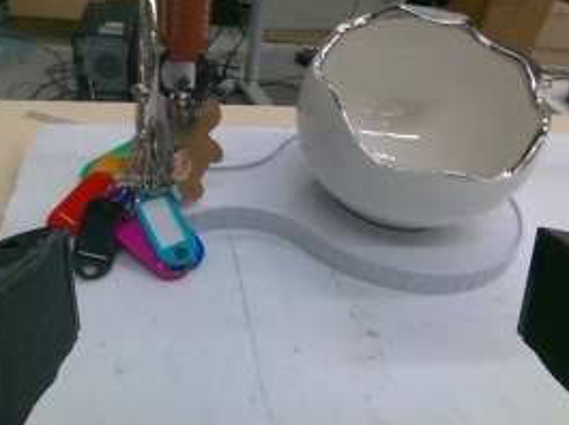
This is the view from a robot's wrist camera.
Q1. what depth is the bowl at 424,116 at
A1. 309 mm

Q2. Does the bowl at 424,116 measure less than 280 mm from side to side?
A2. yes

